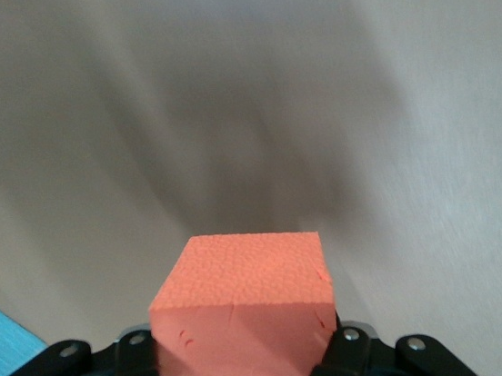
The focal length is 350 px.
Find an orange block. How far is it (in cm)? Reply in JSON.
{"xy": [243, 309], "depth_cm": 11.2}
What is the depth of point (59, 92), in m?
0.212
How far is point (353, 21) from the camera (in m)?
0.172
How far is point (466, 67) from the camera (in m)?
0.166
